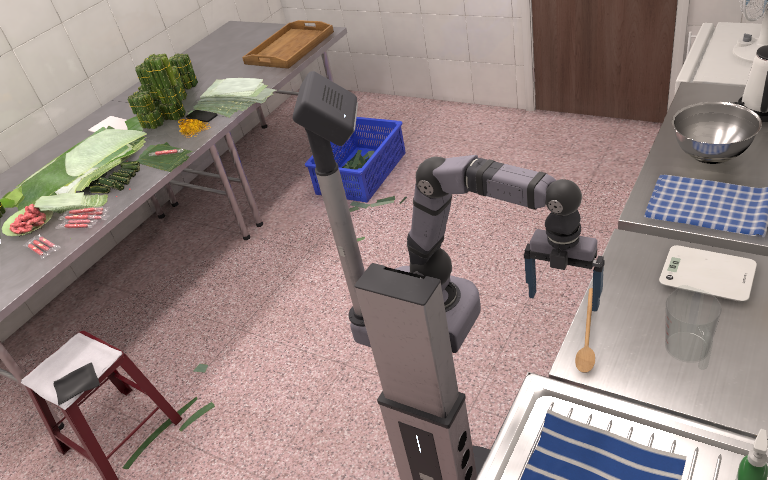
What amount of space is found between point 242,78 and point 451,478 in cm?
250.6

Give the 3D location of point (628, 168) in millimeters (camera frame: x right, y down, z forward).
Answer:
(1325, -387, 3753)

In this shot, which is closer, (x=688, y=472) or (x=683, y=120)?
(x=688, y=472)

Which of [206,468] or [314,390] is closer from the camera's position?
[206,468]

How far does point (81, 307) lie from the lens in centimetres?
363.7

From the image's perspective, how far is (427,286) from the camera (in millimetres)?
1581

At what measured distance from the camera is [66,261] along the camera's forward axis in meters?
2.690

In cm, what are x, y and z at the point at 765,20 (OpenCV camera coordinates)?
(148.2, -85.2, 269.0)

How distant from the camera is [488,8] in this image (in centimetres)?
410.3

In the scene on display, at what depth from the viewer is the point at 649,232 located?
2.088 metres

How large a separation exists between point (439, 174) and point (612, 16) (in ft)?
9.091

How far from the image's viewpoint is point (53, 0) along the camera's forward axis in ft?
11.179

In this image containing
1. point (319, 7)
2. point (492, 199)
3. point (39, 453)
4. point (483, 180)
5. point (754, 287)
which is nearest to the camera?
point (483, 180)

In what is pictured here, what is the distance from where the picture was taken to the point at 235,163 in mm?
3657

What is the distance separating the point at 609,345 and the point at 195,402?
1.912m

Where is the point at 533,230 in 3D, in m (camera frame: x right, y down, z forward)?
(0.754, -0.048, 3.492)

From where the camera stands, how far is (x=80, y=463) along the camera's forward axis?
2.849 m

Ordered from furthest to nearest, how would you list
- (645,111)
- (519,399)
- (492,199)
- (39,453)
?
(645,111) > (492,199) > (39,453) > (519,399)

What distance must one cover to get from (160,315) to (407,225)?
4.420 ft

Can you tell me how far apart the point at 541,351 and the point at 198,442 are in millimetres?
1460

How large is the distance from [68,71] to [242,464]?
2208 millimetres

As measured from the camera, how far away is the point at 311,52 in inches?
150.07

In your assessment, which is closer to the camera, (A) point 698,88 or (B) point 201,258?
(A) point 698,88
